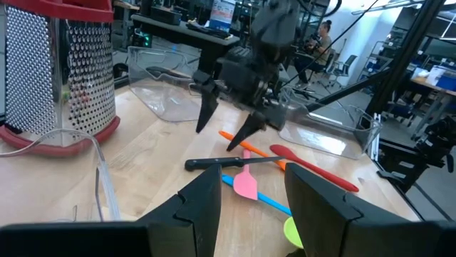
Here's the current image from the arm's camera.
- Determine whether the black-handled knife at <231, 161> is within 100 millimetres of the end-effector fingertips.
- No.
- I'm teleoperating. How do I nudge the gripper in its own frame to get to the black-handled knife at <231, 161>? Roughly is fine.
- 1 centimetre left, 14 centimetres down, 27 centimetres forward.
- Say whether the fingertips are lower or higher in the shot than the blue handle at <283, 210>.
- In the shot, the fingertips appear higher than the blue handle at <283, 210>.
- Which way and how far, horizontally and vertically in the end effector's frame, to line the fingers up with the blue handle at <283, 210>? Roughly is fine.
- It's 7 centimetres right and 16 centimetres down.
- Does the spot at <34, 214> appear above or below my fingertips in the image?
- In the image, the spot at <34, 214> is below the fingertips.
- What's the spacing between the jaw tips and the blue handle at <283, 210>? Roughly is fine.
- About 25 centimetres.
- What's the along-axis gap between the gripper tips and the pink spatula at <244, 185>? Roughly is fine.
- About 21 centimetres.
